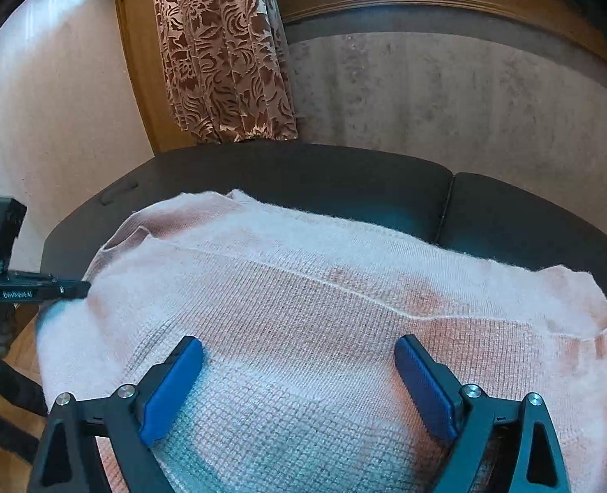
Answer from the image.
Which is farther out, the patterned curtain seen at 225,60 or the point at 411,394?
the patterned curtain seen at 225,60
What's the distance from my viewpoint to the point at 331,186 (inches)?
13.3 inches
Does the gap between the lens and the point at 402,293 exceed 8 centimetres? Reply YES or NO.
YES
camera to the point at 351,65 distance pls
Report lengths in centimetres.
46.0 centimetres
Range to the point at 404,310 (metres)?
0.139 metres
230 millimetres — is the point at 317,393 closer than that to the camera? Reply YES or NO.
YES
